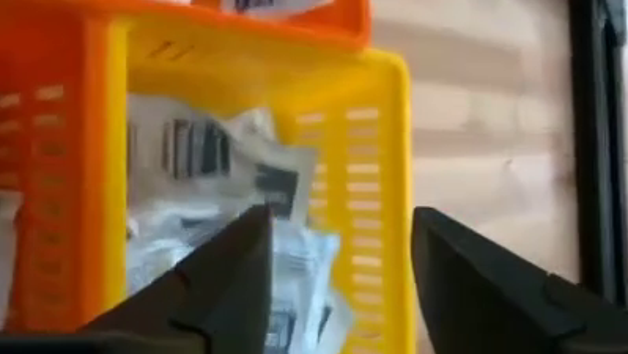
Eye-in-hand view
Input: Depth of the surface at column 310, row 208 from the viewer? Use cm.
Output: 21.2 cm.
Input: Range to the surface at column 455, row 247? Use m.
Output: 0.083 m.
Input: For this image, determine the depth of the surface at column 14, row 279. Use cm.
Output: 12.7 cm.
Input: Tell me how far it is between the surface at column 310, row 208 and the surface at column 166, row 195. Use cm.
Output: 6.9 cm.
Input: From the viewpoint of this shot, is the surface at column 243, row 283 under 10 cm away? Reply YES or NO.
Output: YES.
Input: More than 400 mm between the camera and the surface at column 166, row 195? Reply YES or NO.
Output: NO.
